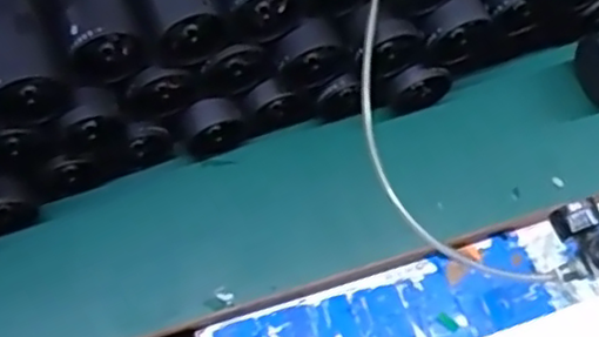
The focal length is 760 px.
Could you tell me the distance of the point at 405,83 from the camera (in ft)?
2.076

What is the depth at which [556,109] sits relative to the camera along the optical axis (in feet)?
2.229

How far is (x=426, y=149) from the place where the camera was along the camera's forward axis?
65.5cm

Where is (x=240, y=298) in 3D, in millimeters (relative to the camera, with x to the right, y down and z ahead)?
(-46, 102, 592)

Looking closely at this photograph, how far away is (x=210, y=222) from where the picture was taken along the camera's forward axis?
0.618 metres

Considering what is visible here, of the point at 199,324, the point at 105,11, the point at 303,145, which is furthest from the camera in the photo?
the point at 303,145

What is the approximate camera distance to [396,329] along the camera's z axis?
1.977 feet

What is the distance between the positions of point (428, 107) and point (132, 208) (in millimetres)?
268

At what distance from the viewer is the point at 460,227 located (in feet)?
2.051

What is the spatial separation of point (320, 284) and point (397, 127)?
15.6 cm

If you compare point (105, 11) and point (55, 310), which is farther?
point (55, 310)

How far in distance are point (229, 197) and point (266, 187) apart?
31 millimetres

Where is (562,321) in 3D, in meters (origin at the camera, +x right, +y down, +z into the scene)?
(0.155, 0.090, 0.456)

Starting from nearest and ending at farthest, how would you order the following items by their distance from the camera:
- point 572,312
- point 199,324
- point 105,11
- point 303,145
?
point 572,312, point 105,11, point 199,324, point 303,145

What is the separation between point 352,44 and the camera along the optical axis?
0.596m

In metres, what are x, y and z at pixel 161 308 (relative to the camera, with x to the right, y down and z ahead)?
(-0.107, 0.109, 0.588)

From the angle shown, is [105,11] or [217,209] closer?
[105,11]

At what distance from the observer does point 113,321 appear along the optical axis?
585 millimetres

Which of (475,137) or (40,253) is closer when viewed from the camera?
(40,253)

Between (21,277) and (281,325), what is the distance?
0.209m

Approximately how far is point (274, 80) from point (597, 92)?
0.281 metres

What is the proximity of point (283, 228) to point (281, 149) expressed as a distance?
7.3 centimetres

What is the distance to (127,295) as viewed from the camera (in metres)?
0.594
